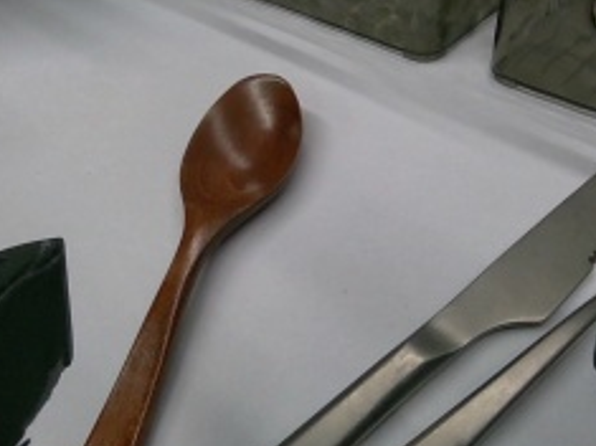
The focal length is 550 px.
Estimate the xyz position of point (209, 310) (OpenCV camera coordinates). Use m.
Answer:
(-0.027, 0.026, 0.165)

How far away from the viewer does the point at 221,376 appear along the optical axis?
0.150 meters

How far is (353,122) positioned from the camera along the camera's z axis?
212mm

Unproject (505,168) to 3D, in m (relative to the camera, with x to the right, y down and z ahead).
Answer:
(0.069, -0.018, 0.187)

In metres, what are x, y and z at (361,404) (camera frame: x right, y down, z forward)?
(0.015, 0.045, 0.137)

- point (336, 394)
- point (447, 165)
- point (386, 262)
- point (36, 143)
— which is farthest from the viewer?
point (36, 143)

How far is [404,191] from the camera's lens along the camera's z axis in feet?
0.609

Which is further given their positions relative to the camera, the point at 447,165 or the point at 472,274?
the point at 447,165

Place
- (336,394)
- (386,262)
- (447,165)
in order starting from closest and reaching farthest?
(336,394) < (386,262) < (447,165)

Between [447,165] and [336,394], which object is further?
[447,165]

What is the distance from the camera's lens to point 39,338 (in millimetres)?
74

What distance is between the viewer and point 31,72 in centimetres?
27.1

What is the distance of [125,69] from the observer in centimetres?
26.0

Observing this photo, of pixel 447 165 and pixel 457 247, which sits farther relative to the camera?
pixel 447 165

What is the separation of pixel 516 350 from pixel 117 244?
12.8 centimetres

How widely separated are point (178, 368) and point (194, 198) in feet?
0.184

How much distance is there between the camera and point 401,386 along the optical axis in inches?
5.48

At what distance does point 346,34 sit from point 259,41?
0.133 feet

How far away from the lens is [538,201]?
6.92 inches

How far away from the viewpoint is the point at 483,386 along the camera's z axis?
0.450 feet

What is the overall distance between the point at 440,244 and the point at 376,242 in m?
0.019

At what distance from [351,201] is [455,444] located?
84 mm

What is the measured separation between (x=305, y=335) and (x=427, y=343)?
1.29 inches
